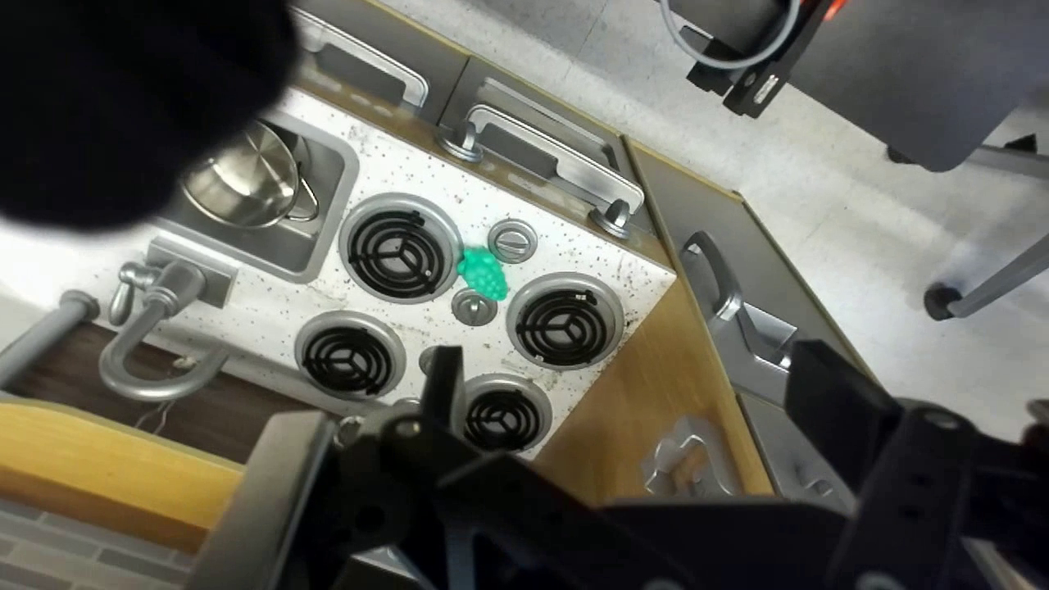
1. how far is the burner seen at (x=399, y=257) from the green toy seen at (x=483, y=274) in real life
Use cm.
10.0 cm
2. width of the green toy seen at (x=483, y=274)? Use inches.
1.6 in
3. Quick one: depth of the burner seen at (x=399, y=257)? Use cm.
65.4 cm
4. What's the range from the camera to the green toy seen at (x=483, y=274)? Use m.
0.625 m
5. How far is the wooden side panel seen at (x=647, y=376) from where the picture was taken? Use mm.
640 mm
